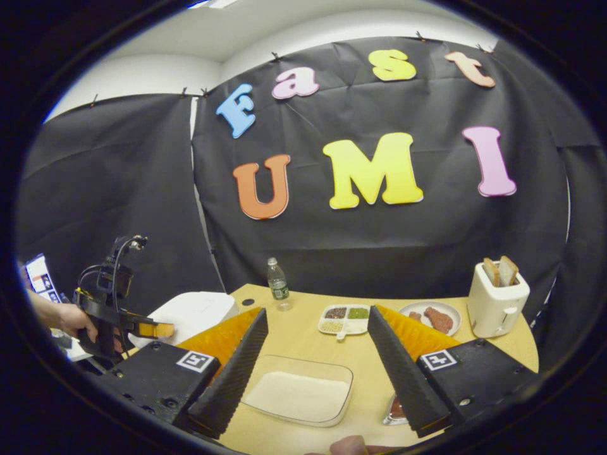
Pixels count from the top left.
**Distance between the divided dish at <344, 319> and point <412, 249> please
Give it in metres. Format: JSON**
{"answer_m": 0.38}

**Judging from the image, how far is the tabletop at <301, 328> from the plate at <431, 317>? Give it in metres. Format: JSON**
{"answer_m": 0.41}

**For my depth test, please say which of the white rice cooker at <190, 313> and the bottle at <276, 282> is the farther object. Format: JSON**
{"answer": "bottle"}

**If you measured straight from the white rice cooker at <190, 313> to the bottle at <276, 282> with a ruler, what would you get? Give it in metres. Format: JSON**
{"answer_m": 0.32}

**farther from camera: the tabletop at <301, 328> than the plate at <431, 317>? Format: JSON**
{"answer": true}

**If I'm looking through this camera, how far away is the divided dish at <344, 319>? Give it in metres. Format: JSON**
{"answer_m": 0.57}

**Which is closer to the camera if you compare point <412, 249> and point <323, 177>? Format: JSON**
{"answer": "point <412, 249>"}

